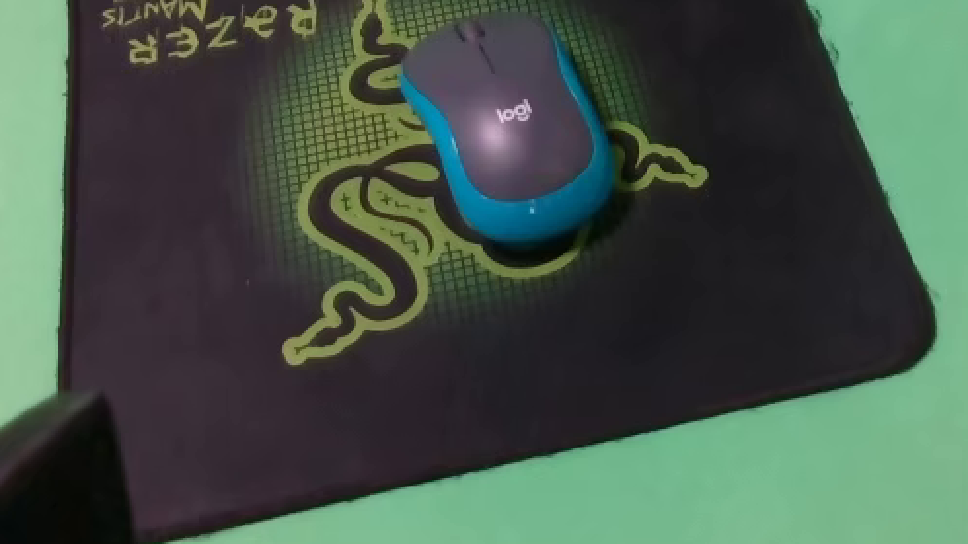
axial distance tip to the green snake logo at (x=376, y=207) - 25.4 cm
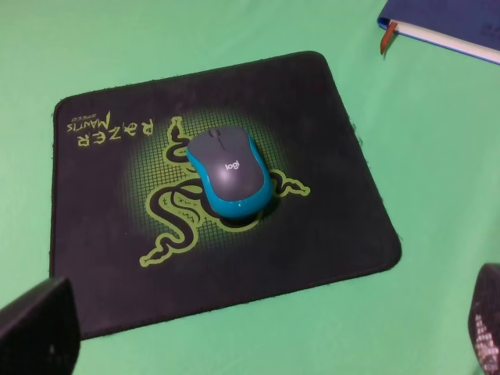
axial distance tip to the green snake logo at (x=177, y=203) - 25.4 cm
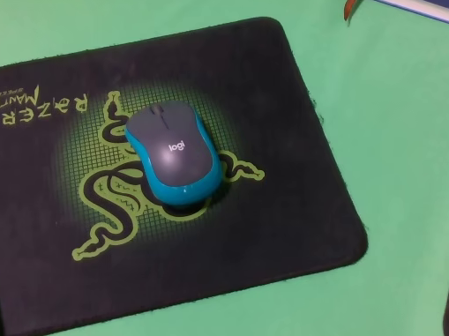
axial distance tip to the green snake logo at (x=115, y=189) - 25.4 cm
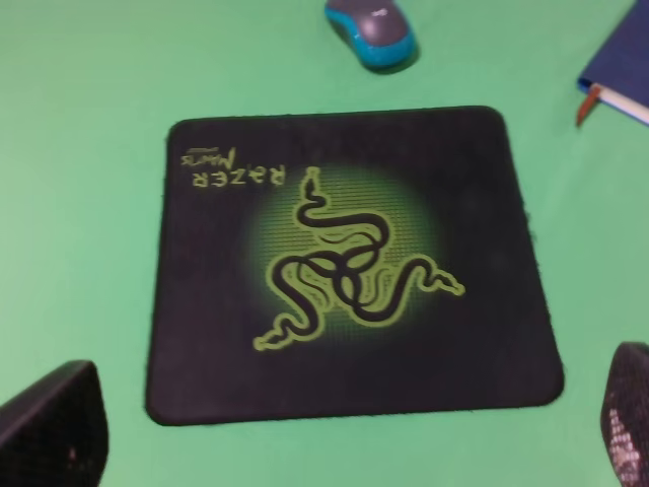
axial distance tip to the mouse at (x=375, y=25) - 42.2 cm
